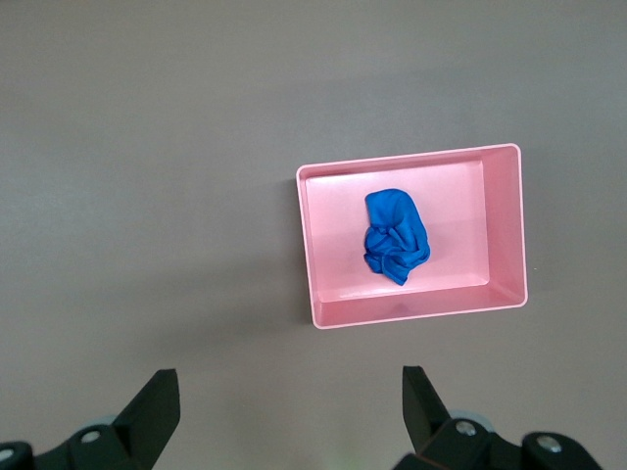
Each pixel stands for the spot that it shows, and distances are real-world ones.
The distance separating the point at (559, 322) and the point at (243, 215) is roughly 22.9 inches.
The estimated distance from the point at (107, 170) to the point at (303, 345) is 17.5 inches.
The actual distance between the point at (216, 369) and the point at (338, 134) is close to 18.1 inches.
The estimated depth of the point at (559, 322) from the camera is 26.0 inches.
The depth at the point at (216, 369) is 26.3 inches.
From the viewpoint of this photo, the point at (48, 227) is 25.1 inches away.
